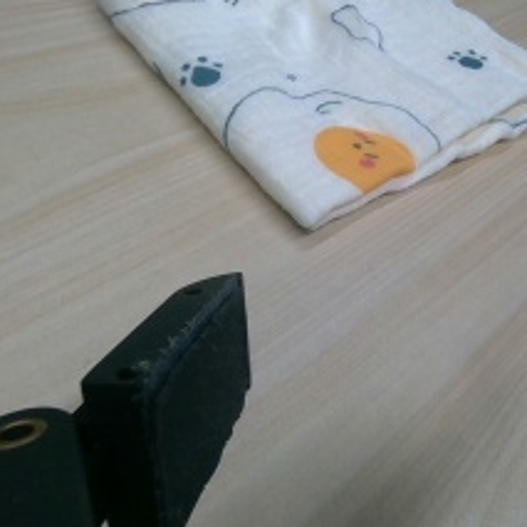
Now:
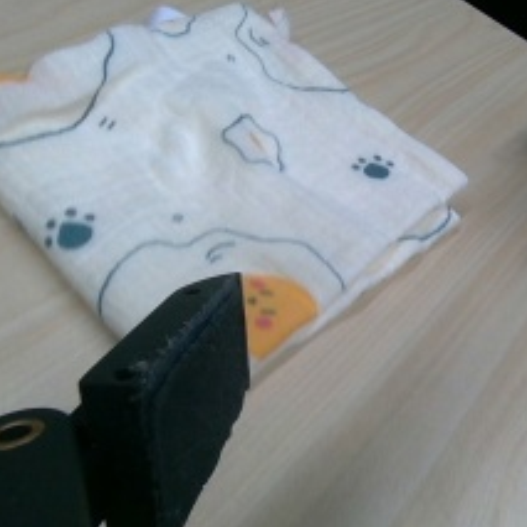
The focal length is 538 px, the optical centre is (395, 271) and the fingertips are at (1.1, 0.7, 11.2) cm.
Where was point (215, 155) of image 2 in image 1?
[324, 33]
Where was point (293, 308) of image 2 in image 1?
[393, 158]
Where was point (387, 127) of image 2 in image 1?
[481, 27]
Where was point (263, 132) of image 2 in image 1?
[366, 22]
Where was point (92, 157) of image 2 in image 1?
[219, 23]
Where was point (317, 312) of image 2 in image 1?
[415, 167]
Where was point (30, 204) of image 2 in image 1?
[169, 51]
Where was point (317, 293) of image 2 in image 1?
[416, 149]
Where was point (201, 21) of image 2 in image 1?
out of view
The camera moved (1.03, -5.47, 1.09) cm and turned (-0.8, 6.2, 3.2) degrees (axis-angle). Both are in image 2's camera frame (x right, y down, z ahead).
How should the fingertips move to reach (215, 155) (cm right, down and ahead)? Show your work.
In image 1: (324, 33)
Lens distortion: small
With the camera's turn undone = (324, 33) rotated by (0.8, -6.2, -3.2) degrees = (249, 25)
Disparity in y = 25 - 155 = -130 px
Pixels from centre = 25 - 271 = -246 px
Depth = (focal length * move down - pixels from centre * move ahead) / disparity = (538 * (-5.47) - (-246) * 1.09) / (-130) = (-2942.86 - (-268.14)) / (-130) = -2674.72 / (-130) = 20.6 cm
Right of the camera = (x - centre x) * depth / focal length = (215 - 395) * 20.6 / 538 = -6.9 cm
Down from the camera = (y - centre y) * depth / focal length = (155 - 271) * 20.6 / 538 = -4.4 cm
From the fingertips = (right, down, depth) - fingertips = (-6.9, -4.4, 20.6) - (1.1, 0.7, 11.2) = (-8.0, -5.1, 9.4) cm
Between the fingers? no
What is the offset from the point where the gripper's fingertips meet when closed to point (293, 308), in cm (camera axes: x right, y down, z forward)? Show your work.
In image 1: (393, 158)
Lens distortion: small
With the camera's turn undone = (393, 158) rotated by (0.8, -6.2, -3.2) degrees = (328, 151)
Disparity in y = 151 - 308 = -157 px
Pixels from centre = 151 - 271 = -120 px
Depth = (focal length * move down - pixels from centre * move ahead) / disparity = (538 * (-5.47) - (-120) * 1.09) / (-157) = (-2942.86 - (-130.8)) / (-157) = -2812.06 / (-157) = 17.9 cm
Right of the camera = (x - centre x) * depth / focal length = (293 - 395) * 17.9 / 538 = -3.4 cm
Down from the camera = (y - centre y) * depth / focal length = (308 - 271) * 17.9 / 538 = 1.2 cm
From the fingertips = (right, down, depth) - fingertips = (-3.4, 1.2, 17.9) - (1.1, 0.7, 11.2) = (-4.5, 0.5, 6.7) cm
Between the fingers? no
